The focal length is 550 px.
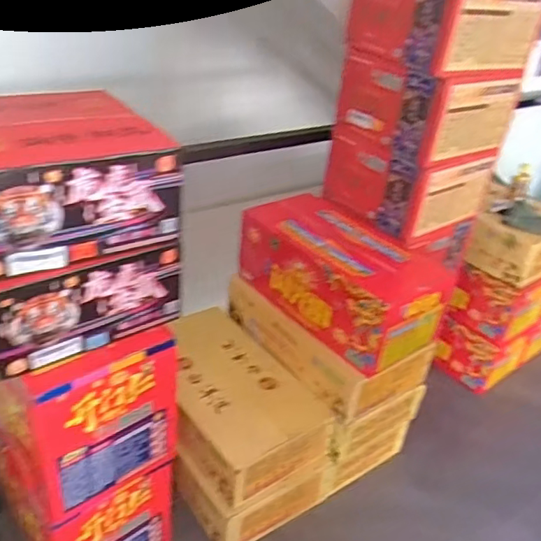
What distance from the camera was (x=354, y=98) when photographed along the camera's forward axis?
1.595 meters

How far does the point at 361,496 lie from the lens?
5.377ft

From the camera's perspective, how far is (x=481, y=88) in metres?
1.425

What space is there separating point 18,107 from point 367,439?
1294 millimetres

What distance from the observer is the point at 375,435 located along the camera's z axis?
1716mm

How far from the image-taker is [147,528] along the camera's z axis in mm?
1424

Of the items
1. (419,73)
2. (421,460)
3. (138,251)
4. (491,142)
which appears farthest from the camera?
(421,460)

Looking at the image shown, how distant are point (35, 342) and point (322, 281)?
780 mm

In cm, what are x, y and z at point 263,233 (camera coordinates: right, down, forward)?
(-2.2, -11.0, 165.6)

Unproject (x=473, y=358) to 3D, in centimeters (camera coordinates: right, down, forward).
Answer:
(76.8, 33.4, 209.8)

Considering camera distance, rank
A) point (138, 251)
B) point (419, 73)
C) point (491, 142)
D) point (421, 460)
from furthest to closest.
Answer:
point (421, 460) → point (491, 142) → point (419, 73) → point (138, 251)

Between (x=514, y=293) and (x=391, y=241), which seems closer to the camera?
(x=391, y=241)

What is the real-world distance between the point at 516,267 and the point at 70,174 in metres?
1.523

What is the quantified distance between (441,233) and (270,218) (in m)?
0.579

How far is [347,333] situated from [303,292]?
18.5cm

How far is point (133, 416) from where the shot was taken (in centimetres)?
117.0

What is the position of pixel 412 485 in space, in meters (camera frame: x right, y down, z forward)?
(0.421, 0.640, 1.651)

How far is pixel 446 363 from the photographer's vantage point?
2.194 meters

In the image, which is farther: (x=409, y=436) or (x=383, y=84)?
(x=409, y=436)

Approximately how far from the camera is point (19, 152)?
901 millimetres

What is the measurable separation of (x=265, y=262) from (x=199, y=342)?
13.06 inches

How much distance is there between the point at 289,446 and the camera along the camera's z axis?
1454mm
